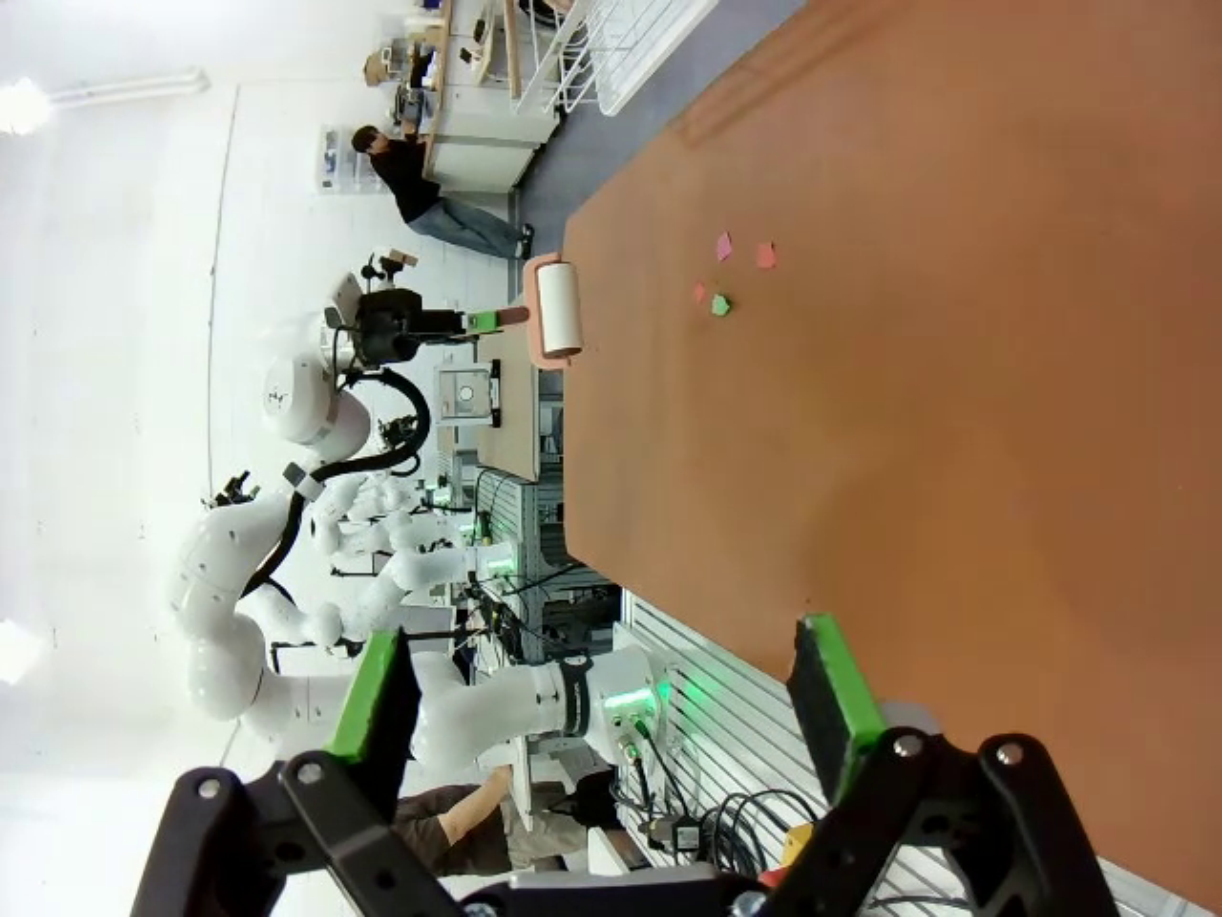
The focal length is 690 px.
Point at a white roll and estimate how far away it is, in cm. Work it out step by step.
Pixel: (558, 277)
Opposite edges: (556, 264), (564, 356)
Apparent size = sqrt((564 - 556)^2 + (356 - 264)^2) = 92 px
Real size ≈ 11.0 cm
Depth = focal length * real size / apparent size = 690 * 11.0 / 92 = 82.5 cm
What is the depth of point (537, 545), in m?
2.22
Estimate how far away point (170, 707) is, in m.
3.89
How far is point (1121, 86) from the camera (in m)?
0.25
